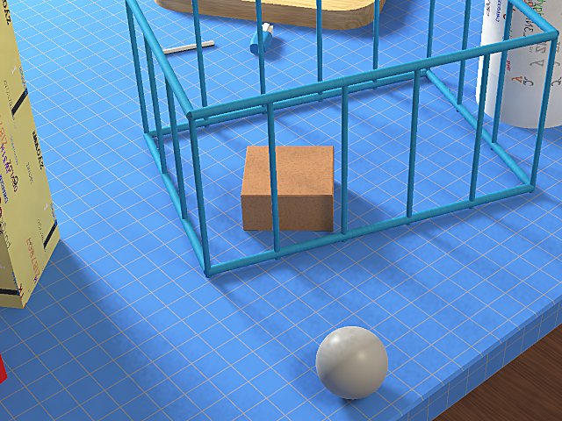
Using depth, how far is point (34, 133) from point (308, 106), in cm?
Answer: around 26.3cm
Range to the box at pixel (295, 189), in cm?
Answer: around 71.6cm
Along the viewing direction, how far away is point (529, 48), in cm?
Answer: around 77.7cm
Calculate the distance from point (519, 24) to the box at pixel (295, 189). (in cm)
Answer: around 21.7cm
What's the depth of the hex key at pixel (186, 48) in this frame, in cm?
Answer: around 93.2cm
